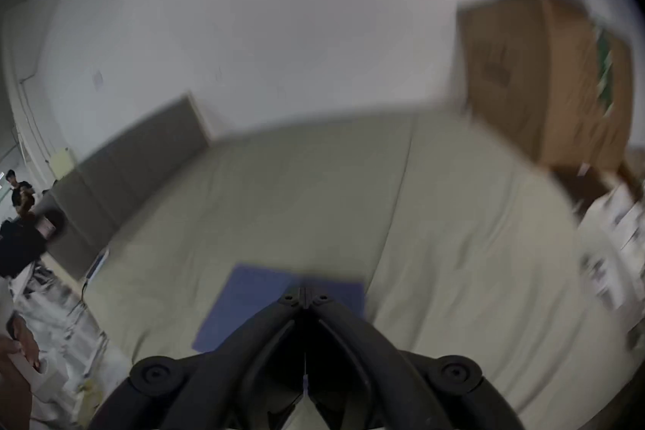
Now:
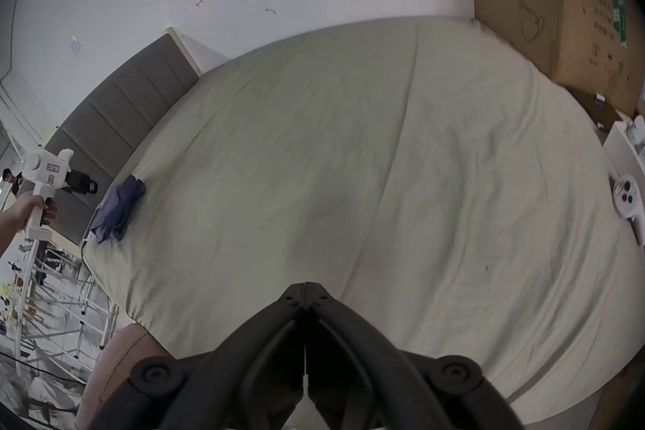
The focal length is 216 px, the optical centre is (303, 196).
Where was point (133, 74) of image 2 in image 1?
[148, 130]
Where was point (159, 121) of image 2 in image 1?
[168, 180]
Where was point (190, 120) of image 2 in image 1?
[199, 192]
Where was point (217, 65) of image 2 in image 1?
[226, 134]
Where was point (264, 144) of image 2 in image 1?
[267, 240]
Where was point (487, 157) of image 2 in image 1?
[456, 266]
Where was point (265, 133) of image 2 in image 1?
[268, 228]
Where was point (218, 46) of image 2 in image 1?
[230, 114]
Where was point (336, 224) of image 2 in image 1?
hidden
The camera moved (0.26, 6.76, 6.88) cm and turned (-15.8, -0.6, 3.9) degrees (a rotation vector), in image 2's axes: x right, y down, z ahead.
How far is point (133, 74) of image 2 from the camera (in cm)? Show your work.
In image 1: (148, 130)
Lens distortion: too large to triangulate
Depth ≈ 71.1 cm
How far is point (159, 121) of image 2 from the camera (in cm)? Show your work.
In image 1: (168, 180)
Lens distortion: too large to triangulate
Depth ≈ 85.4 cm
